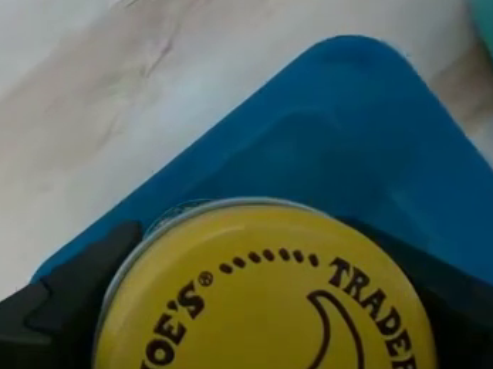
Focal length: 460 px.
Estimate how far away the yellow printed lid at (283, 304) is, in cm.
6.8
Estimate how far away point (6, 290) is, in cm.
19.2
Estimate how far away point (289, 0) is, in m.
0.189
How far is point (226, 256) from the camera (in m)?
0.064
